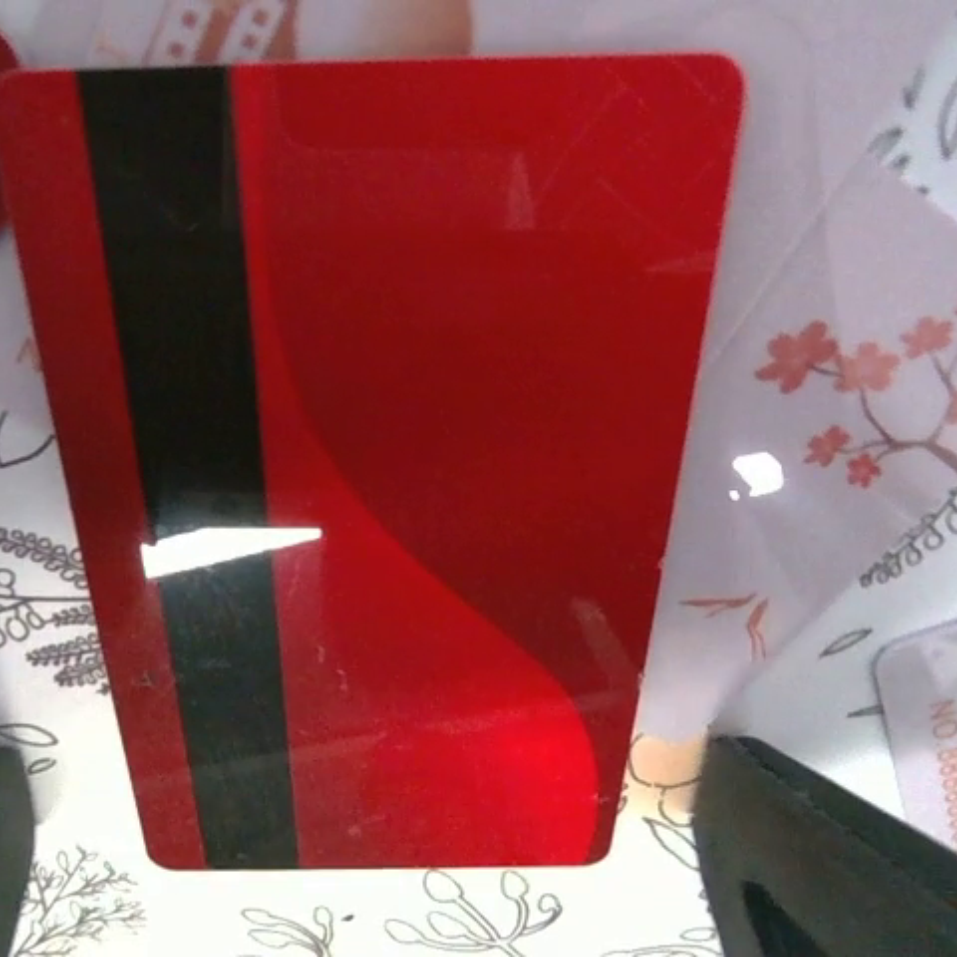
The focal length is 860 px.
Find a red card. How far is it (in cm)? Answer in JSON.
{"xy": [371, 258], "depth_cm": 6.7}
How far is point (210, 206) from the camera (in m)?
0.07
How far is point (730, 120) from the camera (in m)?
0.06
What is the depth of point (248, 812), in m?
0.10
